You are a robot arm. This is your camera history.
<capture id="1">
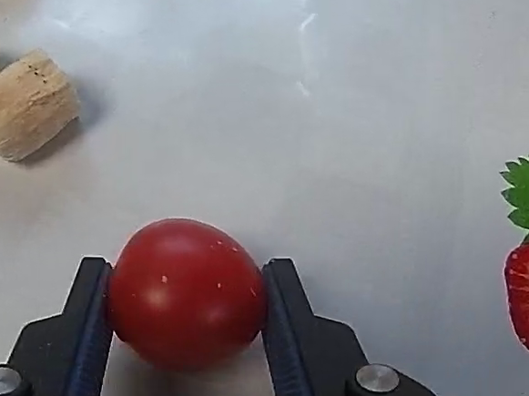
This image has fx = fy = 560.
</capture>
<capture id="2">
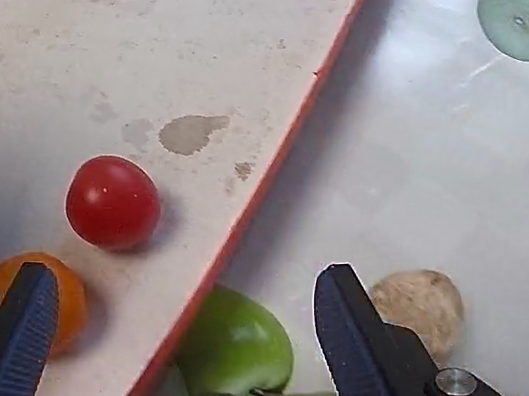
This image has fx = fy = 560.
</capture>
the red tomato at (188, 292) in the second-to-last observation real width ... 32 millimetres.
